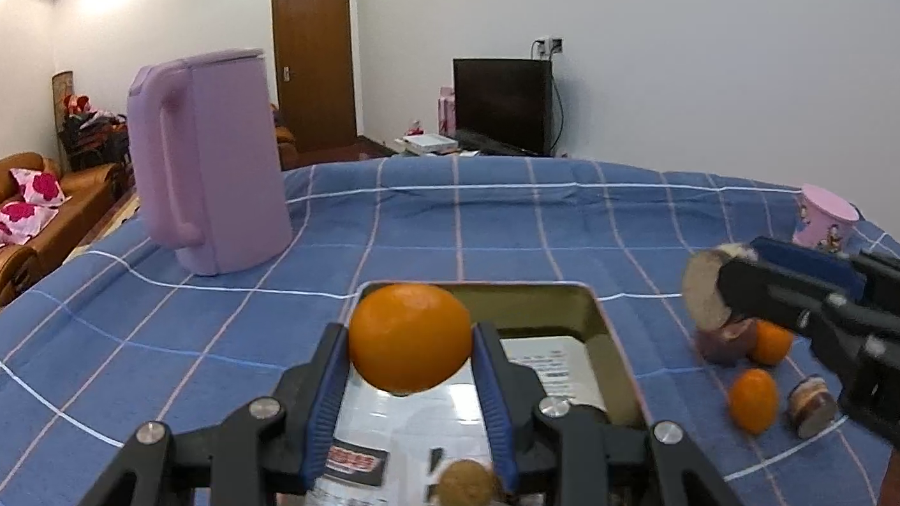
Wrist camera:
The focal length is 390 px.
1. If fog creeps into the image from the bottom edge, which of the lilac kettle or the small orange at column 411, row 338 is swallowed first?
the small orange
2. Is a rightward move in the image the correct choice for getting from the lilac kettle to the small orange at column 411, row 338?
yes
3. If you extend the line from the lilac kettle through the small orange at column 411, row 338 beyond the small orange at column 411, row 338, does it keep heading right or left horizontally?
right
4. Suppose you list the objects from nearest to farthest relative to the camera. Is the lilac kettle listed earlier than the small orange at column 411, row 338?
no
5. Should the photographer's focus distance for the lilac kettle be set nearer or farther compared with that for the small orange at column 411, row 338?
farther
